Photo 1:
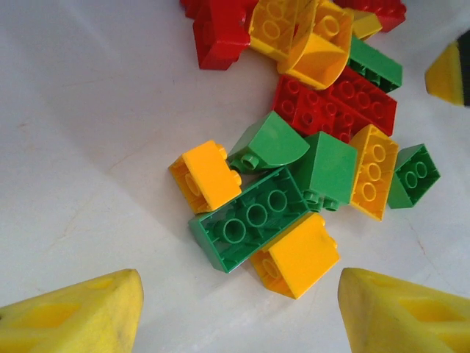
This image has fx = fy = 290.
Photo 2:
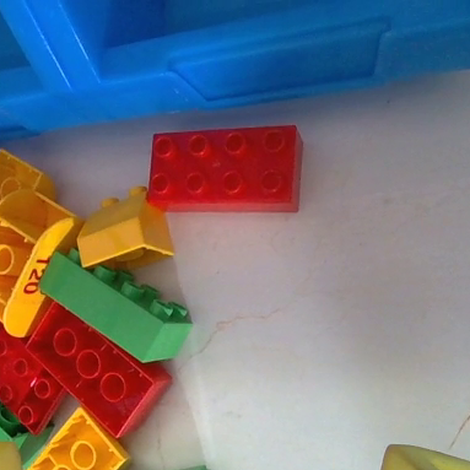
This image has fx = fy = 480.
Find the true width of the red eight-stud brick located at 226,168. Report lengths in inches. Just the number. 1.3
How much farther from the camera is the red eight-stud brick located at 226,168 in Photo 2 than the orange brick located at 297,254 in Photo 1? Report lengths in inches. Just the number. 1.6
